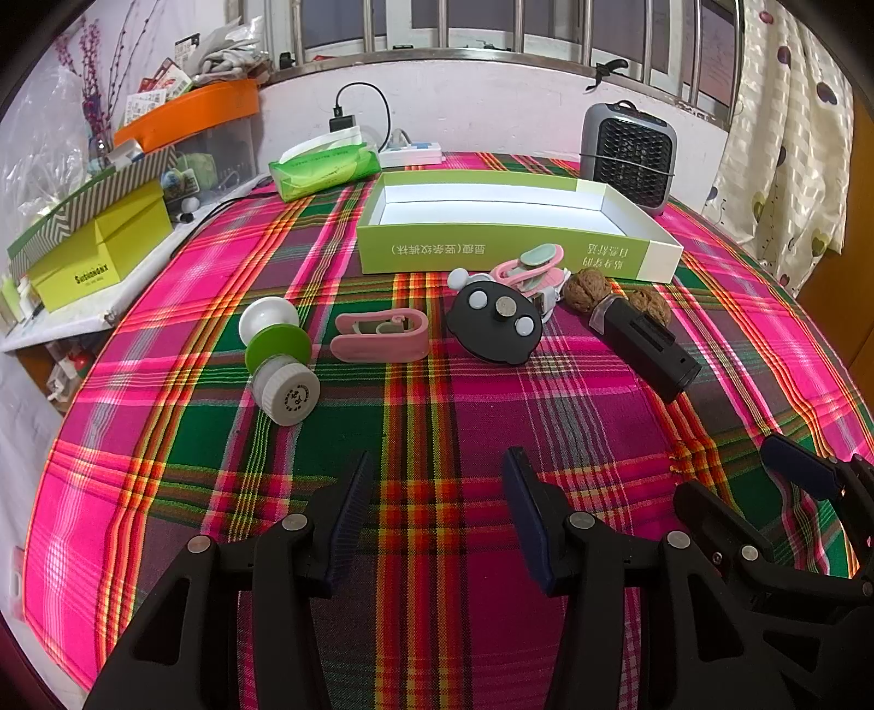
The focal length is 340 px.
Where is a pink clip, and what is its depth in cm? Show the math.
Position in the image: (381, 336)
Endpoints: (337, 335), (429, 335)
Apparent span = 429 - 337 = 92 px
Real span ≈ 4.3 cm
Depth = focal length * real span / apparent span = 340 * 4.3 / 92 = 15.9 cm
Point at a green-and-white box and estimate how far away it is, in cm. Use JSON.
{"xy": [490, 200], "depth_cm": 30.9}
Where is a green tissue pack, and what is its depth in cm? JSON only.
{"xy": [307, 173], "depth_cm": 34.2}
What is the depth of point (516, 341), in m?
0.16
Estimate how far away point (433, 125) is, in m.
0.51
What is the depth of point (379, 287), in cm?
20.6
